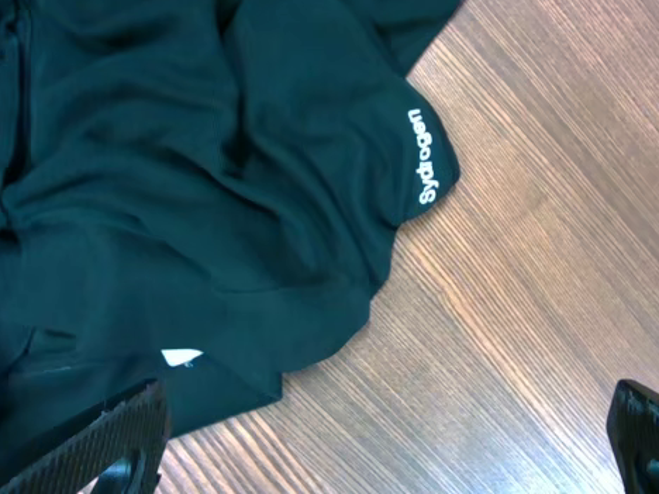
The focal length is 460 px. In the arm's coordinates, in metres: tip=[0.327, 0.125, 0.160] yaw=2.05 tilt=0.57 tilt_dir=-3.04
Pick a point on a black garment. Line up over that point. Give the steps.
Black garment: at (196, 148)
Where the gripper would land: (328, 331)
Gap right in the image ~ -0.062 m
Gap up in the image ~ 0.084 m
Image right, in the arm's axes = (cos(yaw), sin(yaw)) = (cos(2.05), sin(2.05)) = (-0.461, 0.887)
Image up, in the arm's axes = (-sin(yaw), cos(yaw)) = (-0.887, -0.461)
Move = gap right * image right + gap up * image up = -0.062 * (-0.461, 0.887) + 0.084 * (-0.887, -0.461) = (-0.046, -0.094) m
New position = tip + move = (0.327, 0.125) + (-0.046, -0.094) = (0.281, 0.031) m
Distance to move = sqrt((-0.046)**2 + (-0.094)**2) = 0.105 m
Lined up before moving (within 0.02 m)? 0.105 >= 0.02, so no
